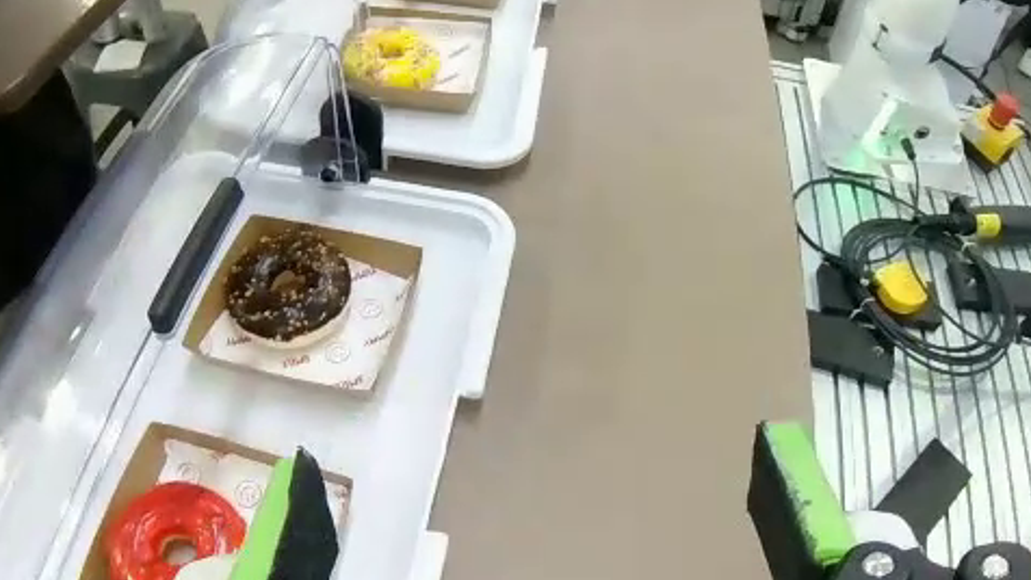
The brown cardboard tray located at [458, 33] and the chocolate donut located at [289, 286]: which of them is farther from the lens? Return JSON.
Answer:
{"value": "brown cardboard tray"}
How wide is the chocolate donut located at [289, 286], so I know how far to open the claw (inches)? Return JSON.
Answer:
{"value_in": 3.5}
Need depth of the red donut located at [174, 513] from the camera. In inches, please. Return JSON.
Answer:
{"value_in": 17.0}
